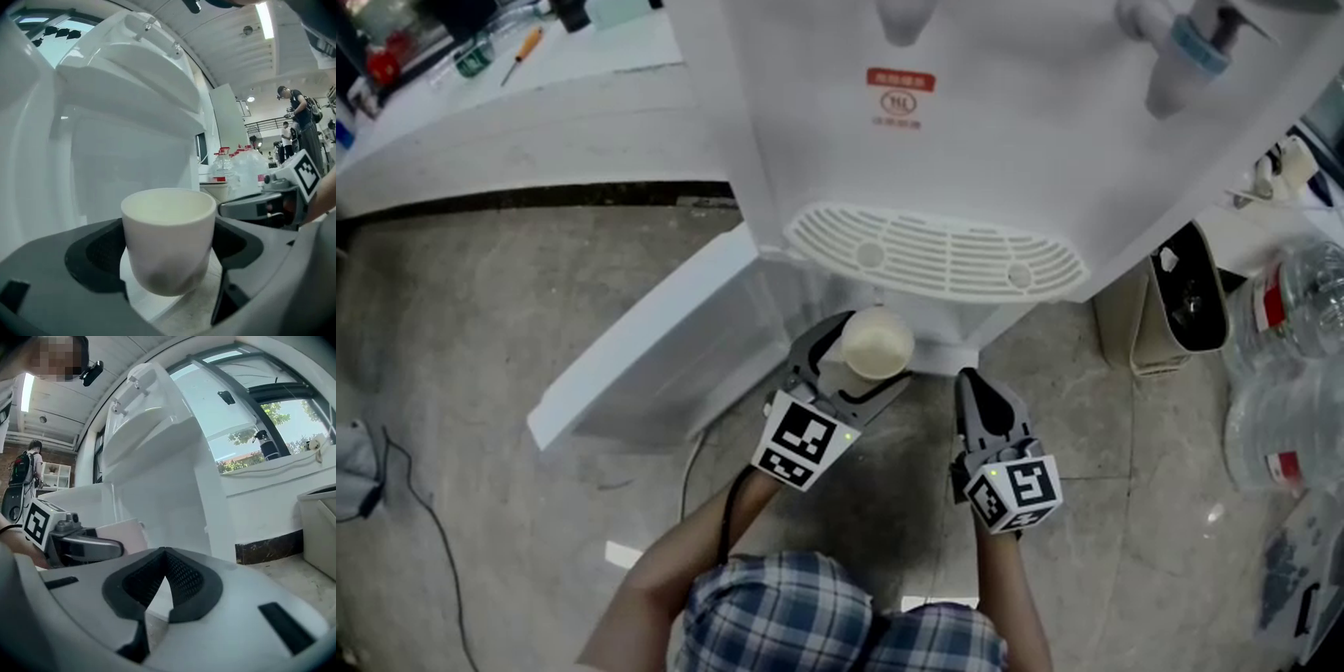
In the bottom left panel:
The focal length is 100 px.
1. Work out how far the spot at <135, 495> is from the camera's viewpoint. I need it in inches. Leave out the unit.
11.0
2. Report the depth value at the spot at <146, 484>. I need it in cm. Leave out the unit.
25.1
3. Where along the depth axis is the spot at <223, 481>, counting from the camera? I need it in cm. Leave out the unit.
36.0
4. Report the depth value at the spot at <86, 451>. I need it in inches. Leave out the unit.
68.5
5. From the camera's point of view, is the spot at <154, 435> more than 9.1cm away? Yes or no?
Yes
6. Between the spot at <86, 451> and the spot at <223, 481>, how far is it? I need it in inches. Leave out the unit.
110.0
